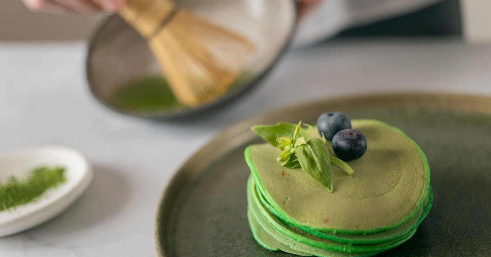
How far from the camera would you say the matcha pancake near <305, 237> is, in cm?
The matcha pancake near <305, 237> sits about 31.5 cm away.
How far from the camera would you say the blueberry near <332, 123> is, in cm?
The blueberry near <332, 123> sits about 35.1 cm away.
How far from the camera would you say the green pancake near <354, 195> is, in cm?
The green pancake near <354, 195> sits about 32.0 cm away.
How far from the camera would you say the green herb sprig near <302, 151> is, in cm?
The green herb sprig near <302, 151> sits about 32.8 cm away.
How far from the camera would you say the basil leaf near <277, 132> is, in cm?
The basil leaf near <277, 132> sits about 35.3 cm away.
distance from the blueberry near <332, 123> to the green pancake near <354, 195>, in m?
Around 0.046 m.
